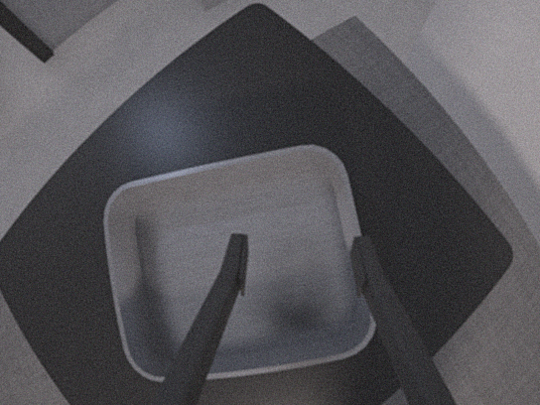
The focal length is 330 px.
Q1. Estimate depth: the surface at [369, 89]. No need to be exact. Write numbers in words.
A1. Three hundred thirty-two millimetres.

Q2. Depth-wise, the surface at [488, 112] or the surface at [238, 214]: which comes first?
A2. The surface at [238, 214].

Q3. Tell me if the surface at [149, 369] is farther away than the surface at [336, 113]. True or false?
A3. False.

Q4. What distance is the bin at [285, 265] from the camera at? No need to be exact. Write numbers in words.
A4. Three hundred four millimetres.

